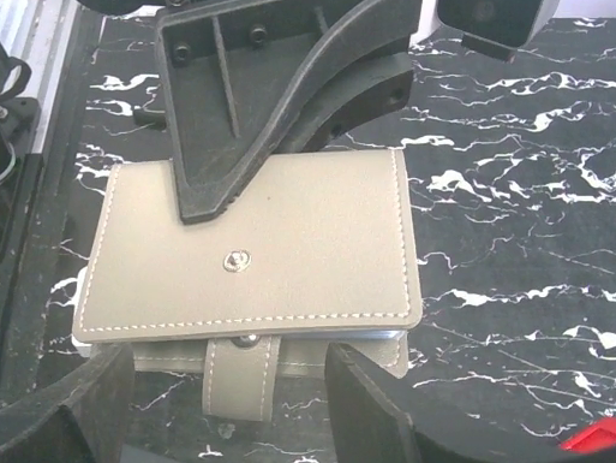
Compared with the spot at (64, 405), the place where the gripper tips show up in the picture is higher.
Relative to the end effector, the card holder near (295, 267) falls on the right.
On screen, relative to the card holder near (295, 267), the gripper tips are lower.
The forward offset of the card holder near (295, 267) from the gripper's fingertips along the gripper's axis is 2 centimeters.
